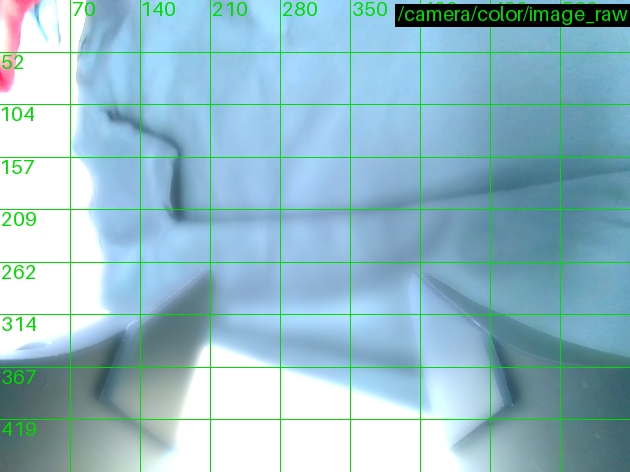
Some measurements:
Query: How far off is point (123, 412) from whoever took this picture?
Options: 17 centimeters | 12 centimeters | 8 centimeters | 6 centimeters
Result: 8 centimeters
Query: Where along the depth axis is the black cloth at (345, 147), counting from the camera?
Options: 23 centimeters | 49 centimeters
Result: 23 centimeters
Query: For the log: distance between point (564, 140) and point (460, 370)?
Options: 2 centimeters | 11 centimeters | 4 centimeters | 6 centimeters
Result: 11 centimeters
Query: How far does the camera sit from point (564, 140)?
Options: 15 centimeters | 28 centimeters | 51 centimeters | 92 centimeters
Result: 15 centimeters
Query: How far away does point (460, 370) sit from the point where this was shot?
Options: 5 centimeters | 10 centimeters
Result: 10 centimeters
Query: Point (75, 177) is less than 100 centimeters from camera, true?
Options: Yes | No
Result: Yes
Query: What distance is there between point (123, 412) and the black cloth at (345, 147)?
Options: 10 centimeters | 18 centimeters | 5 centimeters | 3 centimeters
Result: 18 centimeters
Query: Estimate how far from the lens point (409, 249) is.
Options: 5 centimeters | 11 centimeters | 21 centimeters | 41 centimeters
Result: 21 centimeters
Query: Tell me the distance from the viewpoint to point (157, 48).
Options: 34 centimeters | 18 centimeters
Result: 34 centimeters
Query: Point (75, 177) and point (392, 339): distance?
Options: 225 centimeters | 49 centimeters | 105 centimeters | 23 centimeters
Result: 49 centimeters
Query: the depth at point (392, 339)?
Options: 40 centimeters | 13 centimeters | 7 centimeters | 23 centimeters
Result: 23 centimeters
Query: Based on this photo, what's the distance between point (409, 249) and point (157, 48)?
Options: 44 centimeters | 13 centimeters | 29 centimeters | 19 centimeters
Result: 29 centimeters
